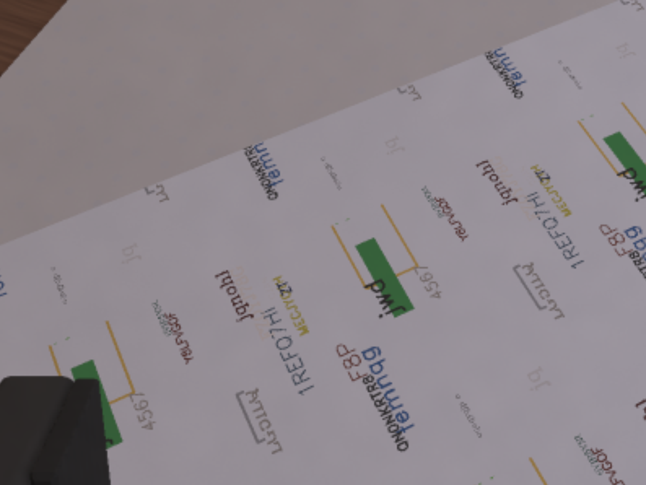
Am I to the right of point (13, 191), meaning I should slide left?
Answer:
Yes
how far ahead of the gripper tips is point (13, 191) along its axis
Roughly is fine.
Answer:
~177 millimeters
Robot, how far forward along the gripper's pointing direction is the sheet of paper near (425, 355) from your fingertips? Roughly is fine.
Answer:
~134 millimeters
